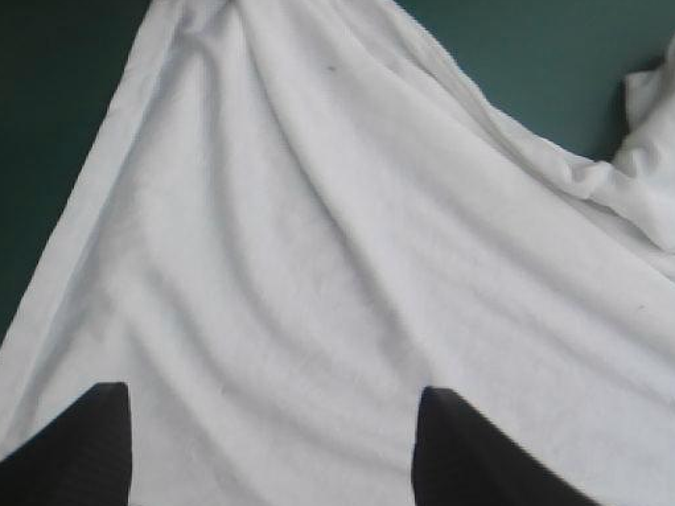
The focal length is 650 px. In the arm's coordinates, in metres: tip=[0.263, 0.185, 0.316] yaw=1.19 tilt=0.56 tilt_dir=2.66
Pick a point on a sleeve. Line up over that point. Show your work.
Sleeve: pixel (658, 145)
Where the gripper would land: (240, 402)
Offset right in the picture ≈ 0.237 m
Offset up in the picture ≈ 0.149 m
Picture right, in the arm's axes = (cos(yaw), sin(yaw)) = (cos(1.19), sin(1.19)) = (0.372, 0.928)
Picture up, in the arm's axes = (-sin(yaw), cos(yaw)) = (-0.928, 0.372)
Move = offset right × picture right + offset up × picture up = 0.237 × (0.372, 0.928) + 0.149 × (-0.928, 0.372) = (-0.050, 0.275) m
New position = tip + move = (0.263, 0.185) + (-0.050, 0.275) = (0.213, 0.460) m
Length of the move = √((-0.050)² + 0.275²) = 0.280 m
Already lined up (within 0.02 m)? 0.280 ≥ 0.02, so no
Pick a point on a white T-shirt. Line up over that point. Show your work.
White T-shirt: pixel (348, 278)
Where the gripper would land: (240, 402)
Offset right in the picture ≈ 0.058 m
Offset up in the picture ≈ 0.068 m
Picture right, in the arm's axes = (cos(yaw), sin(yaw)) = (cos(1.19), sin(1.19)) = (0.372, 0.928)
Picture up, in the arm's axes = (-sin(yaw), cos(yaw)) = (-0.928, 0.372)
Move = offset right × picture right + offset up × picture up = 0.058 × (0.372, 0.928) + 0.068 × (-0.928, 0.372) = (-0.042, 0.079) m
New position = tip + move = (0.263, 0.185) + (-0.042, 0.079) = (0.221, 0.264) m
Length of the move = √((-0.042)² + 0.079²) = 0.089 m
Already lined up (within 0.02 m)? 0.089 ≥ 0.02, so no
